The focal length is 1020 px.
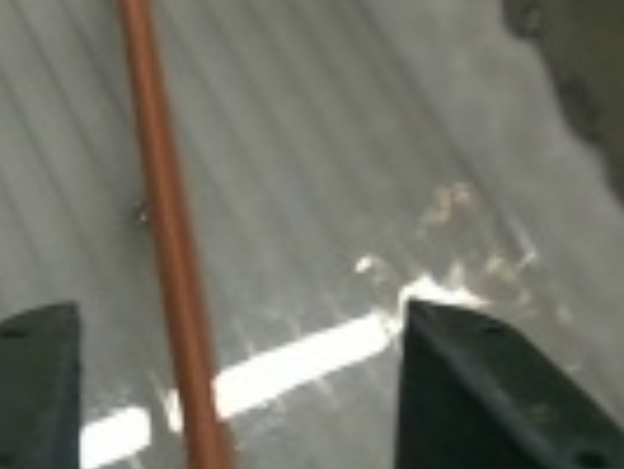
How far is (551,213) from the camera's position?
0.221 meters

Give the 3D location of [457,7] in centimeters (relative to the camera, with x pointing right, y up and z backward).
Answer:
(2.9, 4.7, -22.5)

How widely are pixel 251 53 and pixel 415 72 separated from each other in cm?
3.8

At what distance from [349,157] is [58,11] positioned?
0.237 feet

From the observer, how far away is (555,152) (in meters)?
0.214

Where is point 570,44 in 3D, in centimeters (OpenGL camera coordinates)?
(4.7, 3.5, -20.3)

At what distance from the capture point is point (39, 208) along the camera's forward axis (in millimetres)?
201

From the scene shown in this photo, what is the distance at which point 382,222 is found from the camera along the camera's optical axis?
223mm

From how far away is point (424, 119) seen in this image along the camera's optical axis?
0.786 feet

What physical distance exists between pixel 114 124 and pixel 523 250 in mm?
92

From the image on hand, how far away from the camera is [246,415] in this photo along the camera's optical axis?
0.193 metres

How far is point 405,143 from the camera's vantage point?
0.235 metres

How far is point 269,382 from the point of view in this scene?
0.197 metres

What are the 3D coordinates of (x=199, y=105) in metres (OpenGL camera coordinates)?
(-0.025, 0.028, -0.224)

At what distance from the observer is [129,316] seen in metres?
0.195

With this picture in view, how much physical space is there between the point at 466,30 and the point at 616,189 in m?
0.047

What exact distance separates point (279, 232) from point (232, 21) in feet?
0.181
